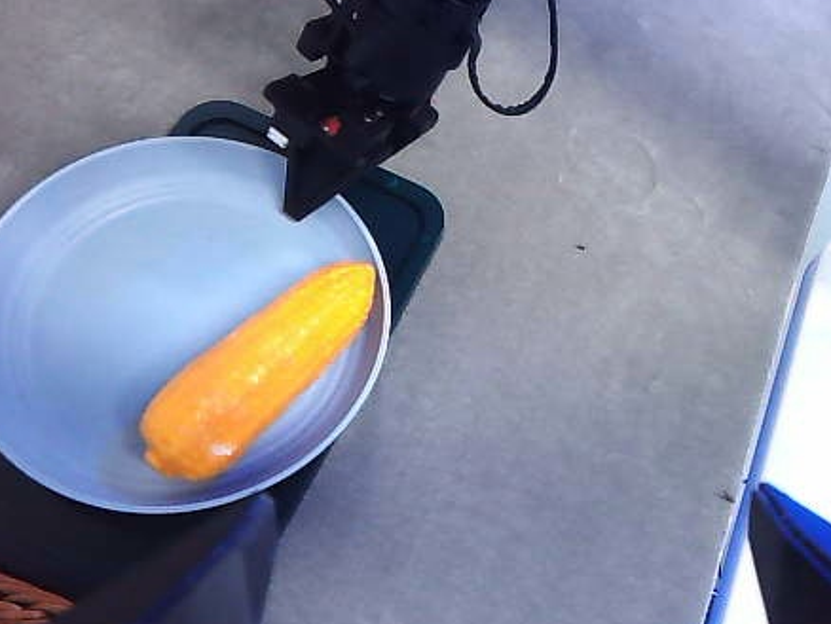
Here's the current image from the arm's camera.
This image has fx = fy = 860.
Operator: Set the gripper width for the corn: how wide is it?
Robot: ~46 millimetres
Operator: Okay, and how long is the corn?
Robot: ~139 millimetres
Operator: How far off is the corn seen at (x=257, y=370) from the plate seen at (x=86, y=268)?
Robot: ~125 millimetres
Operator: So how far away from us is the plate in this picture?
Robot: ~451 millimetres
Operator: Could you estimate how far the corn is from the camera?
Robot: ~402 millimetres
